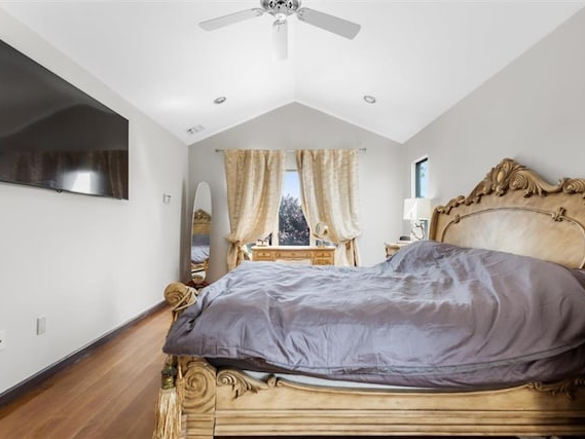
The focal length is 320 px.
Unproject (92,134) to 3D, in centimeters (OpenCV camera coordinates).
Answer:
(-156, -67, 254)

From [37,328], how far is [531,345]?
9.06ft

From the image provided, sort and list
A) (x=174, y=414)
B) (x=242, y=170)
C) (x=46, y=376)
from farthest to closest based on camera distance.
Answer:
(x=242, y=170) > (x=46, y=376) > (x=174, y=414)

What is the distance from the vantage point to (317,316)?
1.40 metres

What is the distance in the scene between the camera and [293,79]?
13.6 ft

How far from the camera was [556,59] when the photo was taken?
190 centimetres

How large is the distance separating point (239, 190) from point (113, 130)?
214 cm

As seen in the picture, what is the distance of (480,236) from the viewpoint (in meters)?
2.41

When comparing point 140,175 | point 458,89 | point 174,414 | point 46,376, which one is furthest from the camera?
point 140,175

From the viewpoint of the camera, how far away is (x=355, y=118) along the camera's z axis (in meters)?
4.66

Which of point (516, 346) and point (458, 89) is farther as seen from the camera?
point (458, 89)

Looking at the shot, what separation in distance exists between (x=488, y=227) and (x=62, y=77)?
10.7 feet

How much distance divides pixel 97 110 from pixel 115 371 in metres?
2.01

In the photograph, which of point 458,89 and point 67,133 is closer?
point 67,133

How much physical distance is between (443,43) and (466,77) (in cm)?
47

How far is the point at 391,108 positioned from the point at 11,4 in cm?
344

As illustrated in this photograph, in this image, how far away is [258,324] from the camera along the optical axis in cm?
137

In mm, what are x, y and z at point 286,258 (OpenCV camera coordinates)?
(-80, 535, 4375)

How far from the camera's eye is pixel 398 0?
217 cm

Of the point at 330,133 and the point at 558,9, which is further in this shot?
the point at 330,133

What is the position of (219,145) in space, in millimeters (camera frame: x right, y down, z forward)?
(-1123, -1145, 4971)

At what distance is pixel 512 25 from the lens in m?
2.02

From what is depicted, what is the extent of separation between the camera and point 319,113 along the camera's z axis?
492 centimetres
